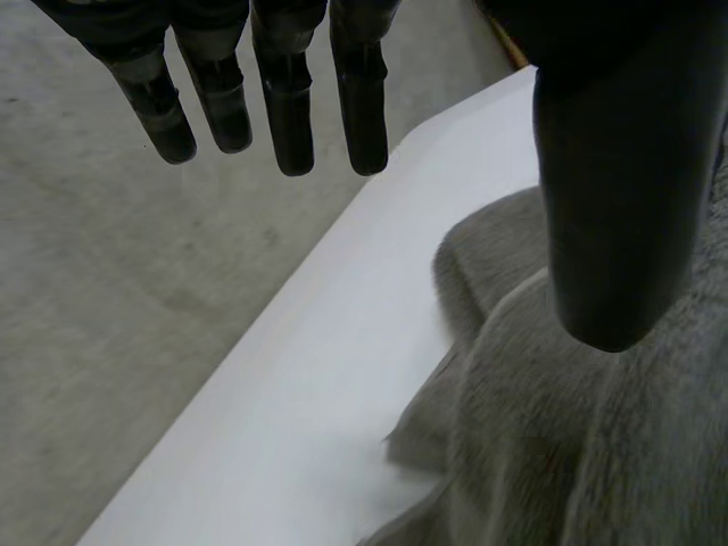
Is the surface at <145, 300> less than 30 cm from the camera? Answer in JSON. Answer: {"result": false}
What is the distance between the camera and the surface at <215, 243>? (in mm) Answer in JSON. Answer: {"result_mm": 691}
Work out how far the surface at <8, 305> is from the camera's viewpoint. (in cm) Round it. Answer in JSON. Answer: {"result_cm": 52}
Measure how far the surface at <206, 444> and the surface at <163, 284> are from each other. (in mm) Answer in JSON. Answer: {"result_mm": 245}
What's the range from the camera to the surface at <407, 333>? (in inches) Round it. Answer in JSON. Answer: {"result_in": 16}
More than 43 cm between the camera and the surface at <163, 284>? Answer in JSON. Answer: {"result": true}
